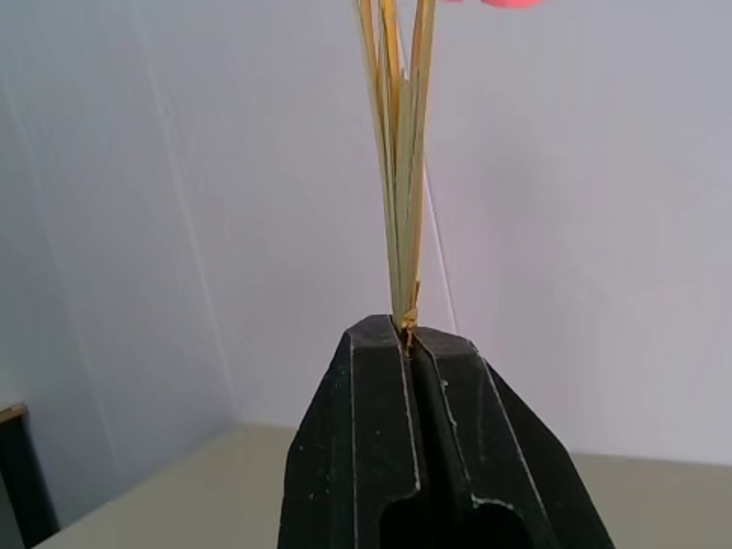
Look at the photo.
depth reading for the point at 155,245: 33 inches
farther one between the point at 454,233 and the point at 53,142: the point at 53,142
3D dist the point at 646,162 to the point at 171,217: 23 inches
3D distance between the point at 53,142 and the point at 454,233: 25 inches
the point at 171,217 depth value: 32 inches
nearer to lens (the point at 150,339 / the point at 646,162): the point at 646,162
